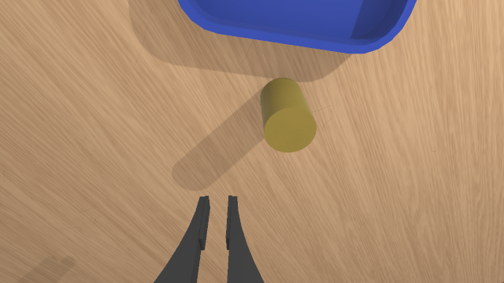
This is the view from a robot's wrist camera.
The point at <168, 145> is located 4 in from the end effector's fingertips.
The sideways correction needed to align the end effector with the point at <0, 185> is 9 in left.
The point at <288, 86> lies roughly 4 in from the fingertips.
